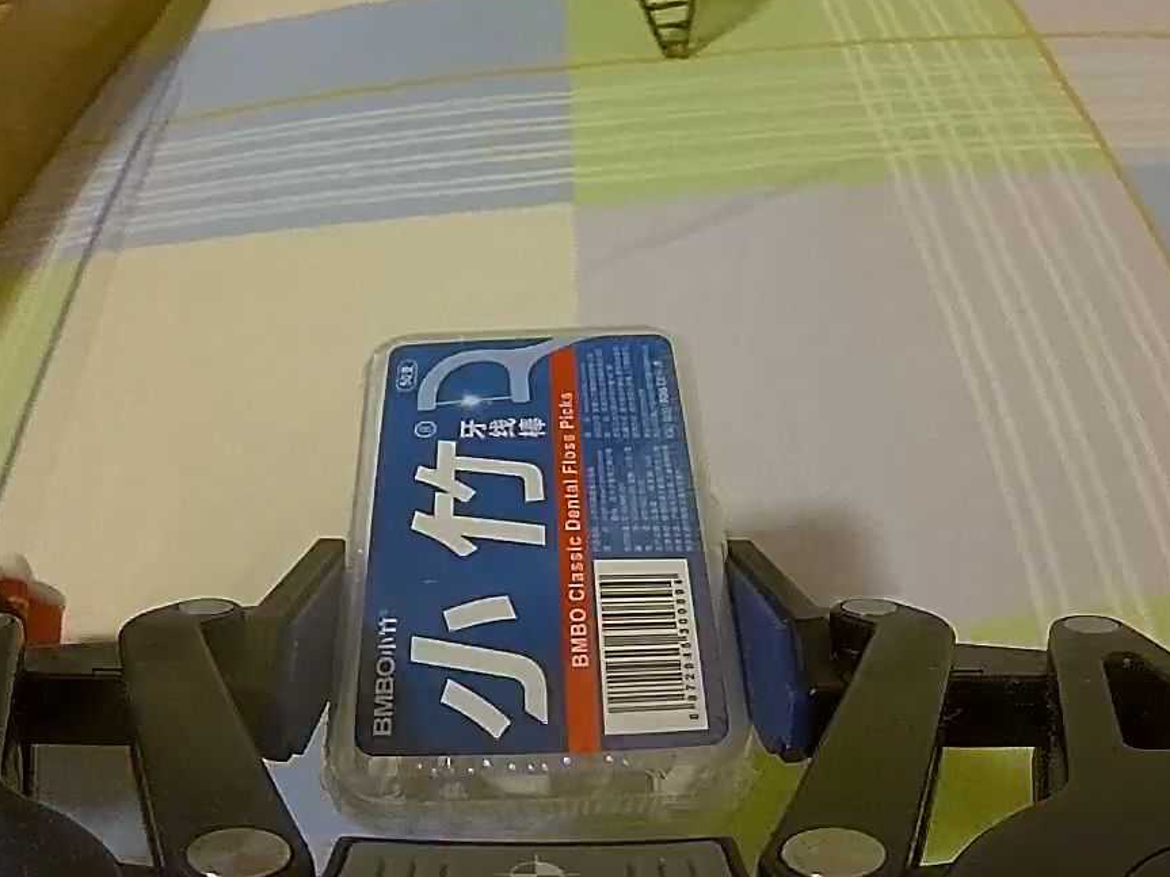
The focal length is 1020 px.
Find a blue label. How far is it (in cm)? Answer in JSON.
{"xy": [533, 576], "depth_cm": 12.3}
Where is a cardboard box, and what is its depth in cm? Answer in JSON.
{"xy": [12, 68], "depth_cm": 35.8}
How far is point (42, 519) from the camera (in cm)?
25.7
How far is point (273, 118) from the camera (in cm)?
37.1
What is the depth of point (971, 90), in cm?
31.4
